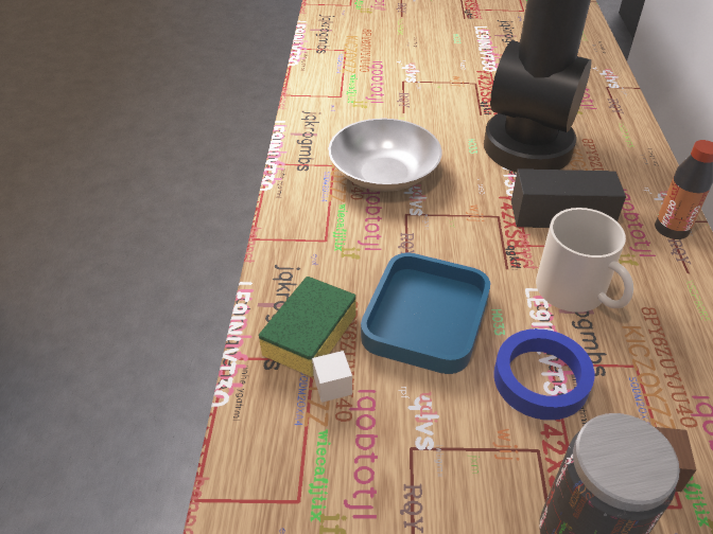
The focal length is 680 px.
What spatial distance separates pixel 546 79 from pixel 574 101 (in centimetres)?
4.9

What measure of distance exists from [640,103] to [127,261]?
1572 millimetres

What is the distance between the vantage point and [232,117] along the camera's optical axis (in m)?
2.70

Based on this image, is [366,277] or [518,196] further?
[518,196]

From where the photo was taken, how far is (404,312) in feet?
2.60

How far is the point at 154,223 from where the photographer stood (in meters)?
2.25

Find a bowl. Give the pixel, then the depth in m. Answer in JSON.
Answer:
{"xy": [385, 154], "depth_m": 1.014}

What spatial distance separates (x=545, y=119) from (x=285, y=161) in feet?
1.25

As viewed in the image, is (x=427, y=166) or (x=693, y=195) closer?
(x=693, y=195)

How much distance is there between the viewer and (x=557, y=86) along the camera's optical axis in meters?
0.90

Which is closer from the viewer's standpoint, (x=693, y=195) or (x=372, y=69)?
(x=693, y=195)

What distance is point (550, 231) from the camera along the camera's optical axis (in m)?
0.76

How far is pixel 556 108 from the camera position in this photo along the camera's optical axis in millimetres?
907

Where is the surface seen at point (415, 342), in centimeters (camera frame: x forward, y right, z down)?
(75.9, 6.6, 8.6)

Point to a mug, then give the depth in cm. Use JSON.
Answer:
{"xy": [580, 272], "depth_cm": 74.9}

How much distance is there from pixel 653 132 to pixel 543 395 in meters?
0.59

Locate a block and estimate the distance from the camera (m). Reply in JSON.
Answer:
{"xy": [332, 376], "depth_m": 0.690}

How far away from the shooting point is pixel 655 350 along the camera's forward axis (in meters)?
0.75

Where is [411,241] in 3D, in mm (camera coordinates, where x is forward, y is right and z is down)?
(884, 72, -34)

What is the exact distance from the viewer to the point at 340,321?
749 mm
